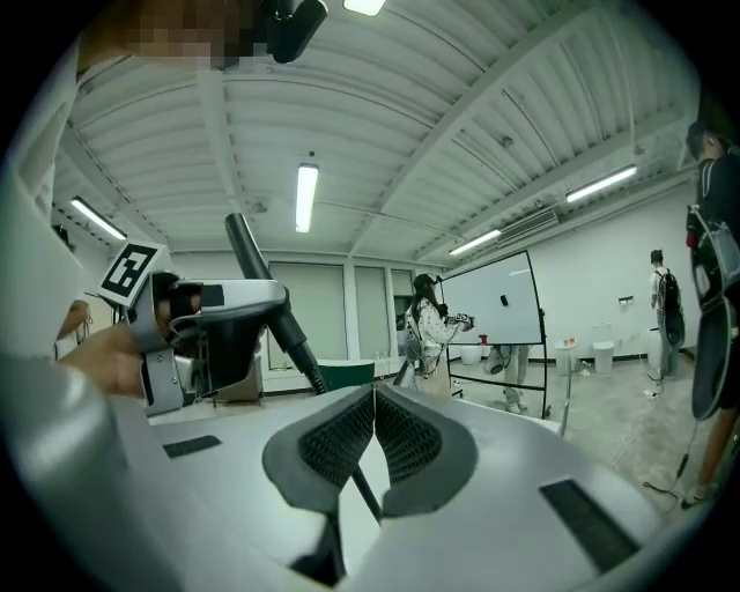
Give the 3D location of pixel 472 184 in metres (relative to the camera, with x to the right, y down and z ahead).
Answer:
(1.570, -1.742, 2.217)

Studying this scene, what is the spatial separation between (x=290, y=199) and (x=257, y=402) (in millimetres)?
3669

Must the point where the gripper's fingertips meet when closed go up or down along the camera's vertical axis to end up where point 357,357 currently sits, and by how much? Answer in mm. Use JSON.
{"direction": "down", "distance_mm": 1325}

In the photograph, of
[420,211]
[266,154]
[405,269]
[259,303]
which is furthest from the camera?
[405,269]

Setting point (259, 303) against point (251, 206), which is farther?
point (251, 206)

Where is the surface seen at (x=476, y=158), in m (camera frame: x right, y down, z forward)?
(1.405, -1.830, 1.753)

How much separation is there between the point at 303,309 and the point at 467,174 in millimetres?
3844

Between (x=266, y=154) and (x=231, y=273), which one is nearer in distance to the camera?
(x=266, y=154)

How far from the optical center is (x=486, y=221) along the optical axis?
281.9cm

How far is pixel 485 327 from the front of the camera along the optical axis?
2.015m

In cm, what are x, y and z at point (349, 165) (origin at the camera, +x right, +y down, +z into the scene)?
(-27.5, -167.6, 192.8)

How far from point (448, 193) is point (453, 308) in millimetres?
1836

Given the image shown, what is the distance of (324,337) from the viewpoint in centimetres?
367.2

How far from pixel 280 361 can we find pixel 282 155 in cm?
359.5

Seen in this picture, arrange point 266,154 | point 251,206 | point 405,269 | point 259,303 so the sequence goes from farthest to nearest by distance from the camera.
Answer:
point 405,269, point 251,206, point 266,154, point 259,303

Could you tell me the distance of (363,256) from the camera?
4032 mm

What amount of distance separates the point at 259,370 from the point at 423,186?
4.396 metres

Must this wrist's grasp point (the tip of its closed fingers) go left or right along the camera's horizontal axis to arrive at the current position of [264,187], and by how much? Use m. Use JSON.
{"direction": "left", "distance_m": 1.528}

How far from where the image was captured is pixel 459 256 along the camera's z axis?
14.495 ft

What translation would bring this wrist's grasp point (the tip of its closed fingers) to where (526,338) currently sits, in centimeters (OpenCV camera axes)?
(172.4, 40.9, 142.0)

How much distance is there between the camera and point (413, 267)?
4744 millimetres

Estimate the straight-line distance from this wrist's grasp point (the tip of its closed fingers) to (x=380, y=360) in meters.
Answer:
4.028

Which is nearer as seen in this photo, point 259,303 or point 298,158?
point 259,303

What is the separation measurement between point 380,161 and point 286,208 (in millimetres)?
1675

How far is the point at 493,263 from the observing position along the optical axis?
6.323 feet

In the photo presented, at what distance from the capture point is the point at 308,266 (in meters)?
3.755

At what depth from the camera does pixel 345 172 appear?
6.671 feet
